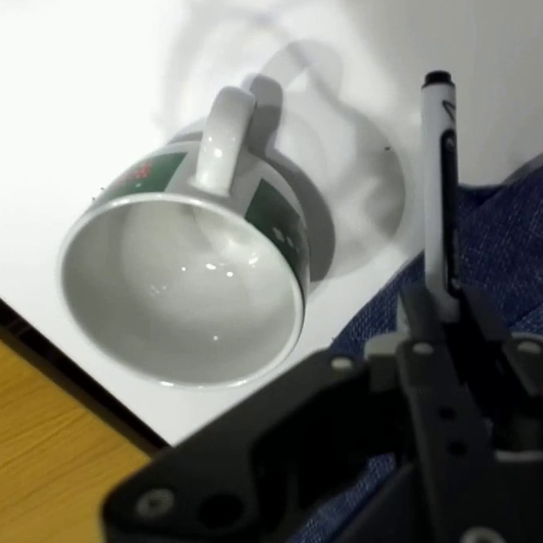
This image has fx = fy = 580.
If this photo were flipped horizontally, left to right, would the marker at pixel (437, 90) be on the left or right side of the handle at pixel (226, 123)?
Left.
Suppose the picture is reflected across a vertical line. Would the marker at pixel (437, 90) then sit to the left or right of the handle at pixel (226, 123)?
Left.
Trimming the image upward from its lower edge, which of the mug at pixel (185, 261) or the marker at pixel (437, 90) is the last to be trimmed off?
The marker.
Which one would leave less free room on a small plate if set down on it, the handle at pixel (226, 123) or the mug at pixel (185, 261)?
The mug.
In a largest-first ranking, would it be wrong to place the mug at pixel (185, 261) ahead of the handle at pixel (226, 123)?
No.
